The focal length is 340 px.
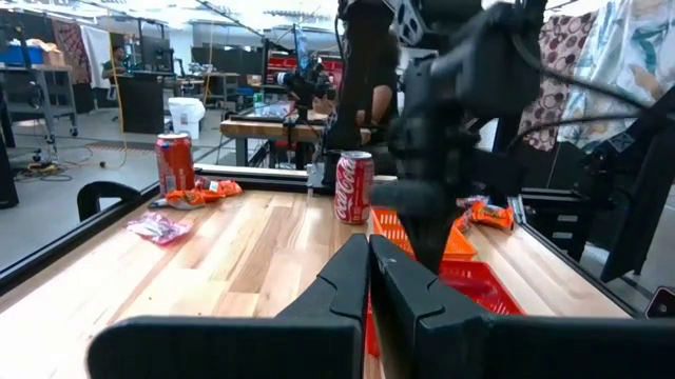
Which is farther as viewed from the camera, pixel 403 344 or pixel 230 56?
pixel 230 56

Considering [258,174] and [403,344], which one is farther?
[258,174]

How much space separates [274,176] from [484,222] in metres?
0.477

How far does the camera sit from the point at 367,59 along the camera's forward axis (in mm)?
591

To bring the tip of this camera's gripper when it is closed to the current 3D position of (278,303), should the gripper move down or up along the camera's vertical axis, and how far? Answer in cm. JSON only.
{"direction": "down", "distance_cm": 10.9}

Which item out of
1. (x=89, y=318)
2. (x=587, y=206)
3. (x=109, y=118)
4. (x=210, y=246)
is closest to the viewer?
(x=89, y=318)

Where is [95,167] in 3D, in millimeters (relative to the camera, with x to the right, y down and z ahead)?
(-2609, -262, 3618)

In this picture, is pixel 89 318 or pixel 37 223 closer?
pixel 89 318

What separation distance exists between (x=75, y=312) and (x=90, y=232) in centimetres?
19.4

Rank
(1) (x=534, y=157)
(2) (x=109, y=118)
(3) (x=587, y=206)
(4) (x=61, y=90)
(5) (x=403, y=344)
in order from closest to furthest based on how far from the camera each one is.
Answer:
(5) (x=403, y=344), (3) (x=587, y=206), (1) (x=534, y=157), (4) (x=61, y=90), (2) (x=109, y=118)

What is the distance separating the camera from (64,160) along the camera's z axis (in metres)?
3.760

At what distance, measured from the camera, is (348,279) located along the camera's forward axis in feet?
0.238

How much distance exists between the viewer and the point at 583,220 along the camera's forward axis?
77.8cm

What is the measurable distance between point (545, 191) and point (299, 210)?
0.597 metres

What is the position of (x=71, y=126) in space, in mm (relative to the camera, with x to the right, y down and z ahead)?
(-3926, -960, 4945)

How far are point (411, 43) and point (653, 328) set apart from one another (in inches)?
12.02

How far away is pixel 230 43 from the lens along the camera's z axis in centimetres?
508.0

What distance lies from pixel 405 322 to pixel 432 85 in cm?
25.9

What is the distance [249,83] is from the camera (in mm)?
5409

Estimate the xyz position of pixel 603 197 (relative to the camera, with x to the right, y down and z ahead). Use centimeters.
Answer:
(60.0, 1.1, 76.8)

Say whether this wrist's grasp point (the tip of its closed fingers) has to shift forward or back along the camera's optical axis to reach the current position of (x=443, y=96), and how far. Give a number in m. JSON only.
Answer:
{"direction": "forward", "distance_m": 0.172}

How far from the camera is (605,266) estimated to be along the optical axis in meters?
2.248

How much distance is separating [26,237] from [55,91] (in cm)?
338.2

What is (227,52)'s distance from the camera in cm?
509.8

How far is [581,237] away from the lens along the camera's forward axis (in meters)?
0.789

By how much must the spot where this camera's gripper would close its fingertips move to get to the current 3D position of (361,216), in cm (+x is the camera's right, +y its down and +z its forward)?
(2.9, 2.4, 50.5)

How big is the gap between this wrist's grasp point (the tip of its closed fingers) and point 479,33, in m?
0.205
